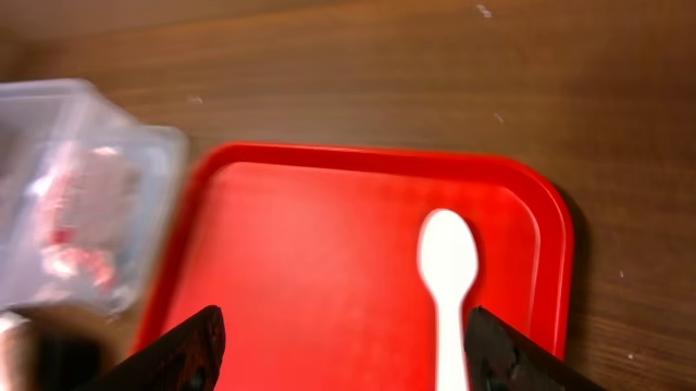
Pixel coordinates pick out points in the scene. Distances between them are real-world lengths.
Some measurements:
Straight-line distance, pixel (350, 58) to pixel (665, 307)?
27cm.
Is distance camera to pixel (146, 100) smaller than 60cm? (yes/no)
Yes.
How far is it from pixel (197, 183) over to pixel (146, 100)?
16cm.
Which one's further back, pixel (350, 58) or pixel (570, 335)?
Pixel (350, 58).
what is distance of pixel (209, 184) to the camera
33cm.
